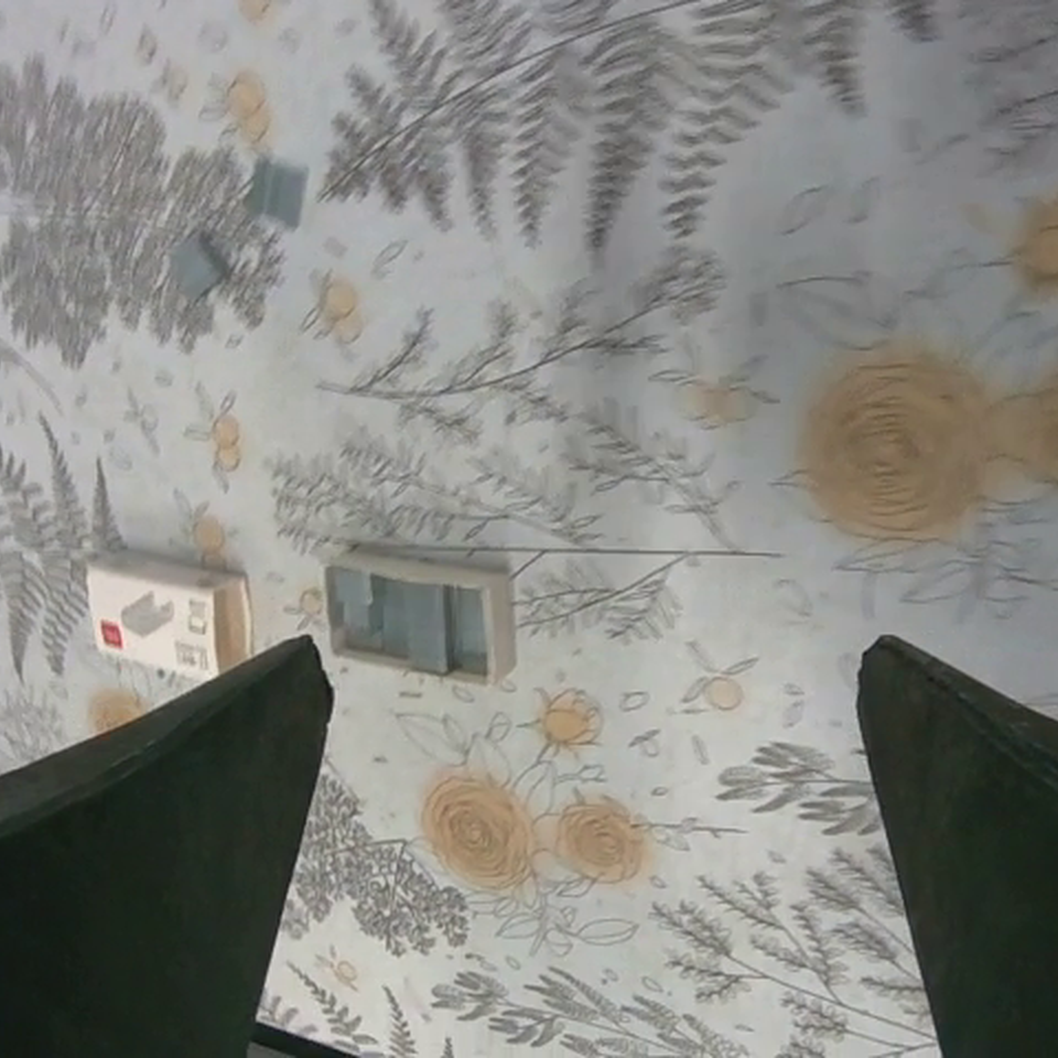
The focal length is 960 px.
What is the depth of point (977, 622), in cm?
22.1
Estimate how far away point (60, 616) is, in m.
0.35
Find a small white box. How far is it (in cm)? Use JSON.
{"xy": [168, 607], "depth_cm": 30.0}
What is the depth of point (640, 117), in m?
0.22
